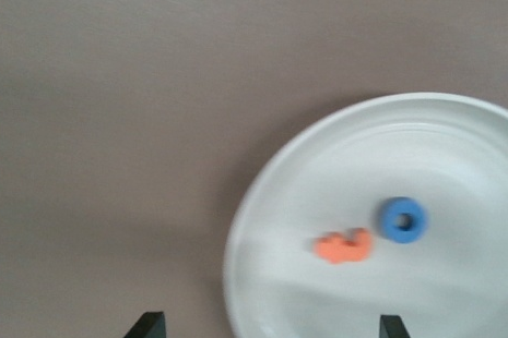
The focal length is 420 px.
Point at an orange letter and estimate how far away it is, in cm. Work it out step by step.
Location: (342, 249)
Edges: (314, 251), (372, 242)
Apparent size = sqrt((372 - 314)^2 + (251 - 242)^2) = 59 px
True size: about 3.3 cm
Distance = focal length * true size / apparent size = 420 * 3.3 / 59 = 23.5 cm
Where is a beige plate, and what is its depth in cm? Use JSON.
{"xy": [498, 163], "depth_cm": 22.6}
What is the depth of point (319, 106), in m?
0.23
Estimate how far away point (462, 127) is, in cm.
21.8
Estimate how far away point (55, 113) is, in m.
0.23
